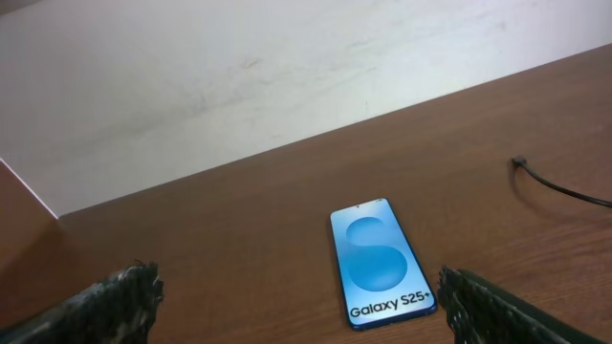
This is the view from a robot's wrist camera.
Which lies at a shorter distance from the camera: the spot at pixel (263, 15) or the spot at pixel (522, 320)?
the spot at pixel (522, 320)
What depth does the camera see the spot at pixel (459, 68) at, in inches?
23.2 inches
Estimate depth: the spot at pixel (120, 100). (Unit: inches)
22.4 inches
What's the range from the camera to the spot at pixel (287, 82), in inches?
22.7 inches
The spot at pixel (324, 75) closer than 9.8 inches to the lens?
no
How far apart are the spot at pixel (263, 15) and the spot at pixel (559, 51) in real space, point to point, in inches?
22.1 inches
